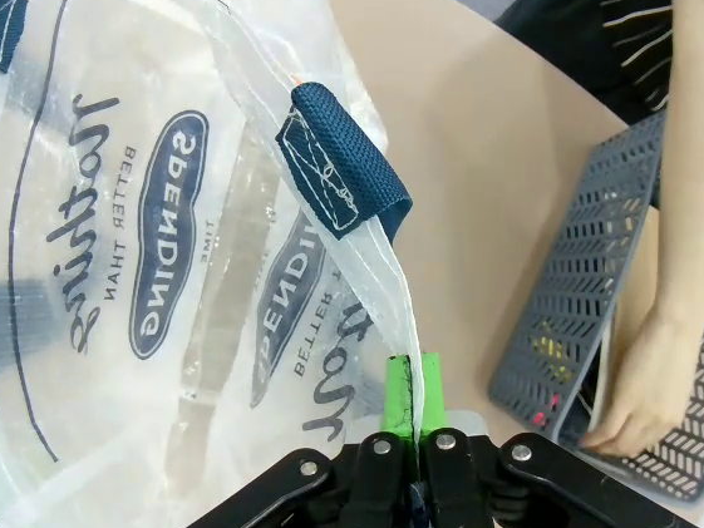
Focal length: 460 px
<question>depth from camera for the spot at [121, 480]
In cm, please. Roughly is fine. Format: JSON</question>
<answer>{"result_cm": 32}</answer>
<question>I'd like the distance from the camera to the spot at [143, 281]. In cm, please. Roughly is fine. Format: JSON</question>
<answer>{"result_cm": 33}</answer>
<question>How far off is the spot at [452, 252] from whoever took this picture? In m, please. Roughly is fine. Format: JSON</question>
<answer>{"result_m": 0.37}</answer>
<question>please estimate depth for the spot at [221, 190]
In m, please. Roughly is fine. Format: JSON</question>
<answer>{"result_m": 0.34}</answer>
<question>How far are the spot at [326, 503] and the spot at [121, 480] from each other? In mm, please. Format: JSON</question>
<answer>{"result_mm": 324}</answer>
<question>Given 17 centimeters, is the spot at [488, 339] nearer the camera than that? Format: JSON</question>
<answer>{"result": false}</answer>
